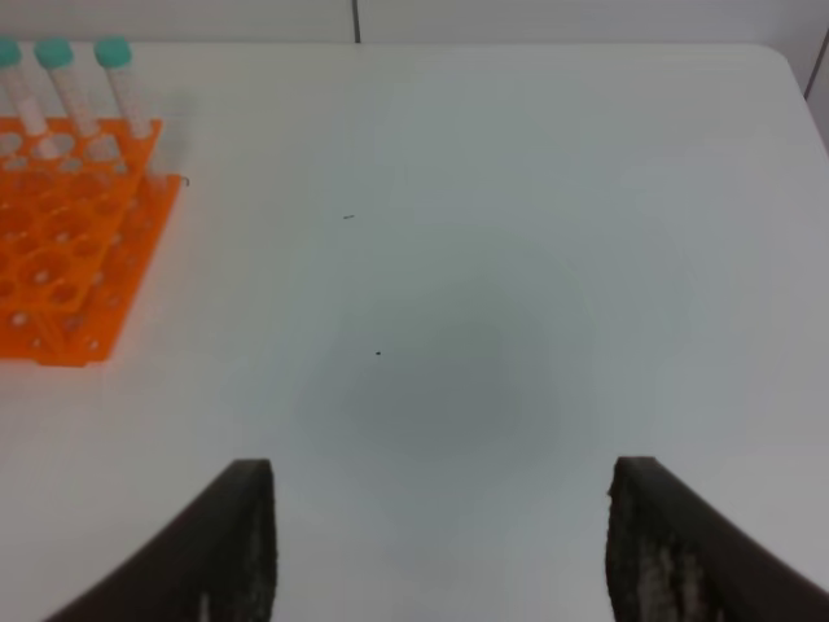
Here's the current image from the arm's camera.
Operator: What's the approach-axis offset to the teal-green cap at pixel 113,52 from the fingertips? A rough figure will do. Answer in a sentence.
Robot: The axial distance from the jaws to the teal-green cap at pixel 113,52 is 40 cm.
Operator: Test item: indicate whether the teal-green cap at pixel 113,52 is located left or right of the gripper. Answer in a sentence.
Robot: To reach the teal-green cap at pixel 113,52, the hand has to go left.
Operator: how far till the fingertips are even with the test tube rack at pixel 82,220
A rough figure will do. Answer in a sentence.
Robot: Counting only the direction the gripper points, the test tube rack is ahead of the jaw tips by 35 cm.
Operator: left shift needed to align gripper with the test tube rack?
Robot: yes
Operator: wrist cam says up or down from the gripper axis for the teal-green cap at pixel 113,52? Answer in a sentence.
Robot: To aim directly at the teal-green cap at pixel 113,52, the end effector must shift, in its own camera frame, up.
